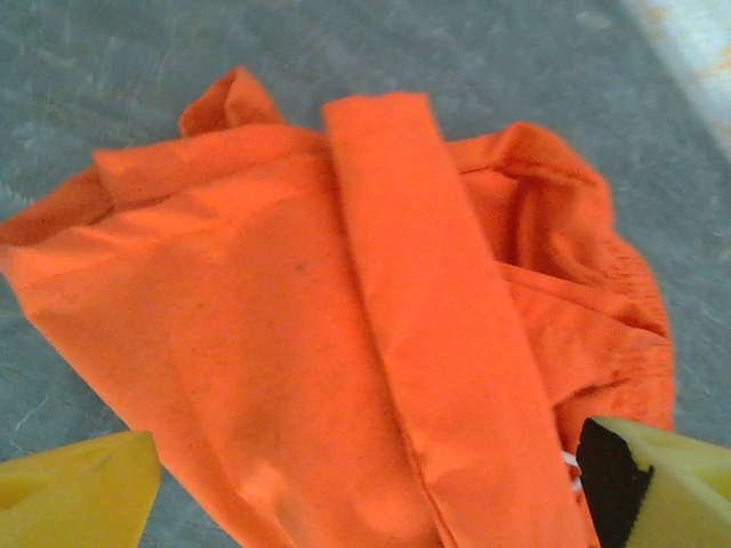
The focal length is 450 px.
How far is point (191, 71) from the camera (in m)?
0.218
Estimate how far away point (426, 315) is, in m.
0.192
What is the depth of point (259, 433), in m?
0.191
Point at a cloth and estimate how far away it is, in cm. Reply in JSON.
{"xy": [361, 325], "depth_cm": 19.1}
